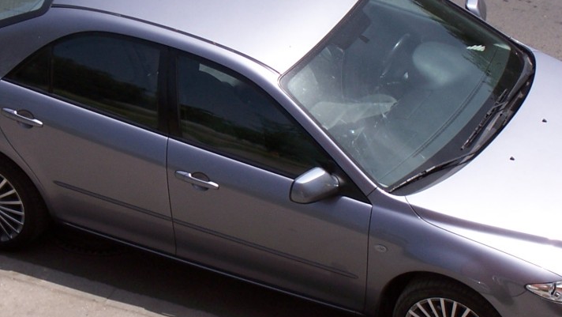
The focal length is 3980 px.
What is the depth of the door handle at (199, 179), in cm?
1986.4
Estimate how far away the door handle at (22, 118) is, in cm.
2024.1
